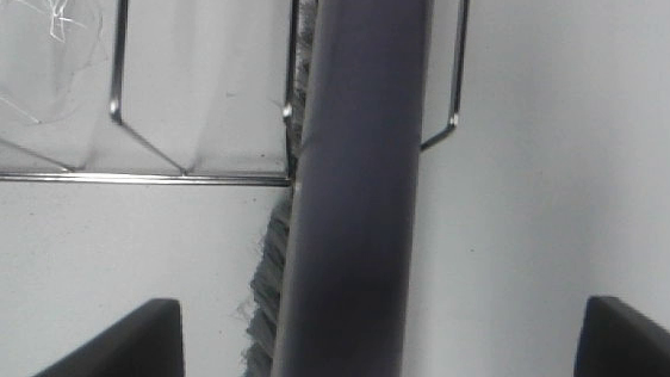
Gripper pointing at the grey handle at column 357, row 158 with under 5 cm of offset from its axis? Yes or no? yes
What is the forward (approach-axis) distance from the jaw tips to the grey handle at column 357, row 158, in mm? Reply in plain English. The along-axis distance from the fingertips to the grey handle at column 357, row 158 works out to 37 mm.
